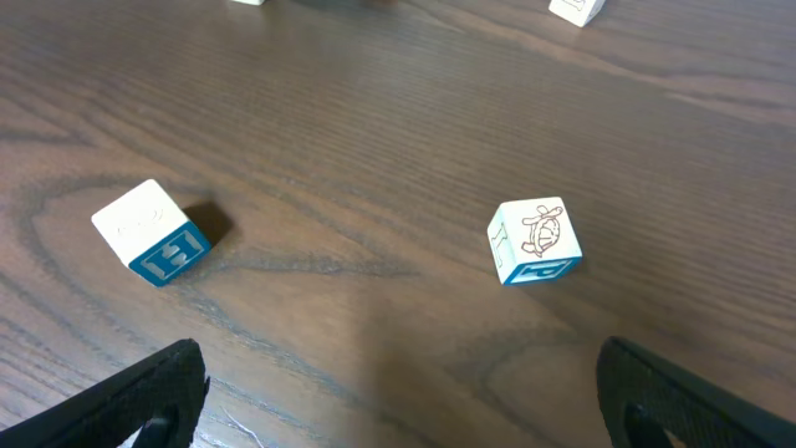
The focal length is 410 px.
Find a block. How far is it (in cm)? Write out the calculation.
Position in the image: (153, 237)
Opposite edges: (122, 197), (181, 272)
Size in pixels = √((181 - 122)² + (272 - 197)²) = 95 px
Actual size ≈ 4.1 cm
Depth = focal length · actual size / size in pixels = 410 · 4.1 / 95 = 17.7 cm
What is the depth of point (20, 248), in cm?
19.4
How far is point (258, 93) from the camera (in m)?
0.245
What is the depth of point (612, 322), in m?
0.188
